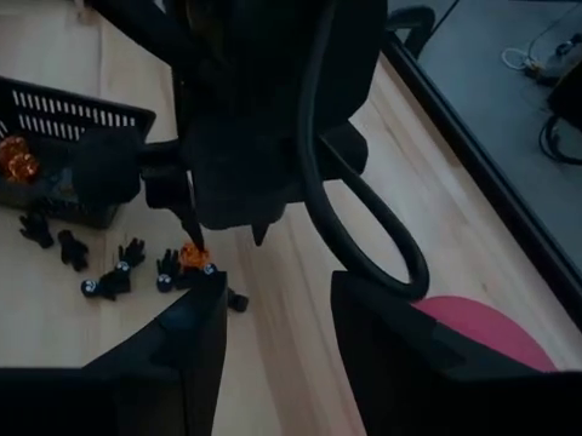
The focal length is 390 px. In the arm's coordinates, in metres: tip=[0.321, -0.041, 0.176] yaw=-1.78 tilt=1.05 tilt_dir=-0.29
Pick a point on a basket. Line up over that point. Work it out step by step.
Basket: pixel (9, 108)
Spot straight below the gripper: (219, 429)
Offset right in the picture ≈ -0.203 m
Offset up in the picture ≈ 0.245 m
Picture right, in the arm's axes = (cos(yaw), sin(yaw)) = (cos(-1.78), sin(-1.78)) = (-0.208, -0.978)
Picture up, in the arm's axes = (-sin(yaw), cos(yaw)) = (0.978, -0.208)
Move = offset right × picture right + offset up × picture up = -0.203 × (-0.208, -0.978) + 0.245 × (0.978, -0.208) = (0.282, 0.148) m
Target = tip + move = (0.321, -0.041) + (0.282, 0.148) = (0.603, 0.107) m
Length of the move = √(0.282² + 0.148²) = 0.318 m
Lined up to begin with (within 0.02 m)? 0.318 ≥ 0.02, so no
